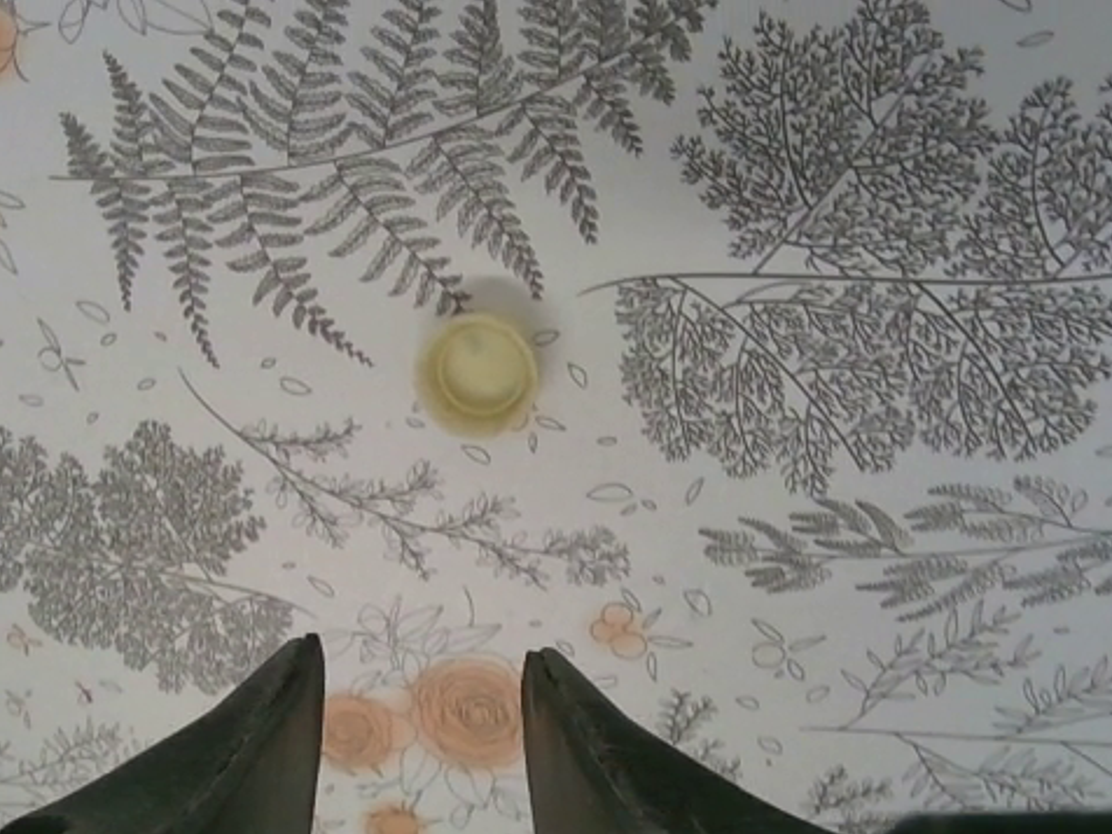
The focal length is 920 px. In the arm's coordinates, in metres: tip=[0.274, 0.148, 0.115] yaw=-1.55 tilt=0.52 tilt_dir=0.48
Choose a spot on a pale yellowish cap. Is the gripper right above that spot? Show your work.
Pale yellowish cap: at (477, 372)
Spot straight below the gripper: (523, 468)
Gap right in the picture ≈ -0.012 m
Gap up in the picture ≈ 0.024 m
Picture right, in the arm's axes = (cos(yaw), sin(yaw)) = (cos(-1.55), sin(-1.55)) = (0.021, -1.000)
Picture up, in the arm's axes = (-sin(yaw), cos(yaw)) = (1.000, 0.021)
Move = gap right × picture right + gap up × picture up = -0.012 × (0.021, -1.000) + 0.024 × (1.000, 0.021) = (0.024, 0.013) m
New position = tip + move = (0.274, 0.148) + (0.024, 0.013) = (0.298, 0.161) m
Distance to move = √(0.024² + 0.013²) = 0.027 m
Lined up (within 0.02 m)? 0.027 ≥ 0.02, so no
